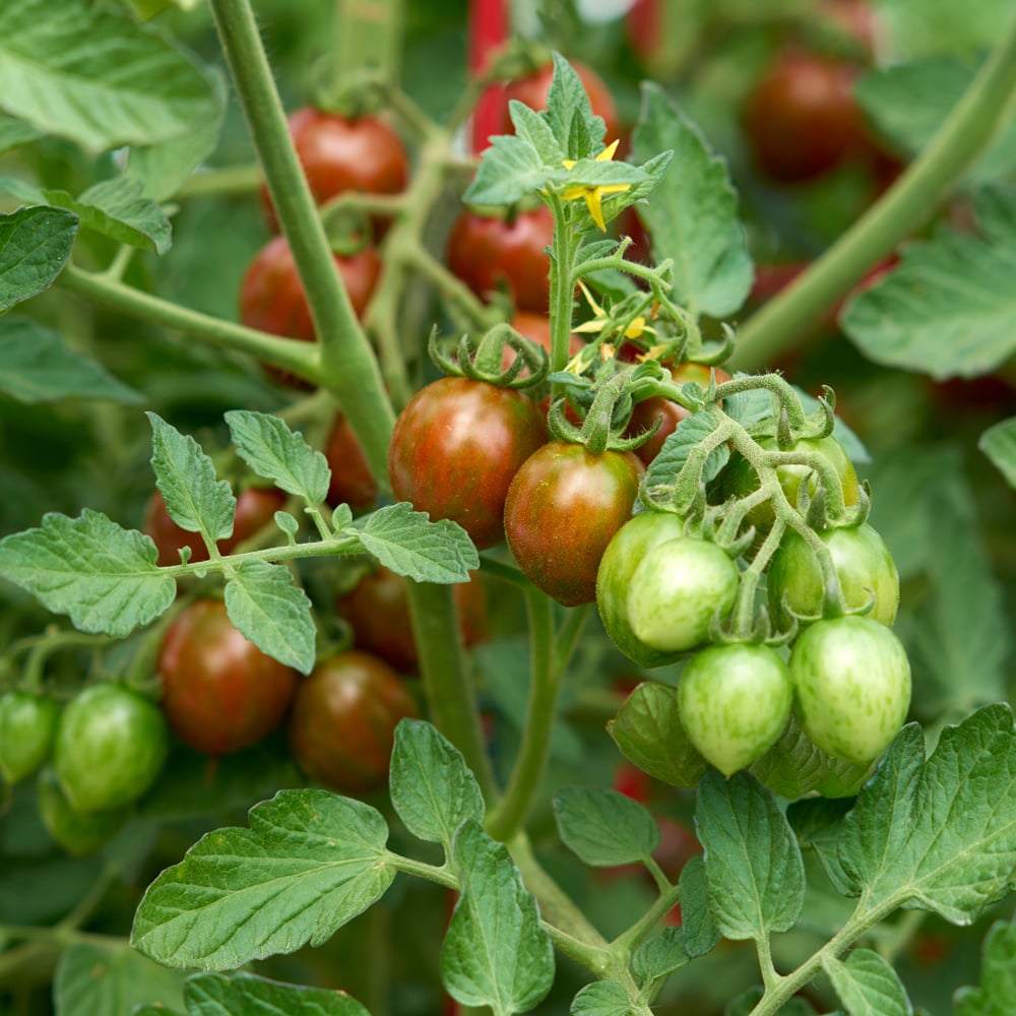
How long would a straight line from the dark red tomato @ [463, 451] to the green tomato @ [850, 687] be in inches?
4.6 in

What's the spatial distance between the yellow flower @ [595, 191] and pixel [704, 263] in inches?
4.1 in

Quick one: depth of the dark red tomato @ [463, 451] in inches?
18.7 in

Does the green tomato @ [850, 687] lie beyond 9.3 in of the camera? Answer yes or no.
Yes

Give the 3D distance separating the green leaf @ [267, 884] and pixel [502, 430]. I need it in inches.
4.9 in

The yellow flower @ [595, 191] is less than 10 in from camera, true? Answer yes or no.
No

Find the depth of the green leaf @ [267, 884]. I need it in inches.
18.0 in

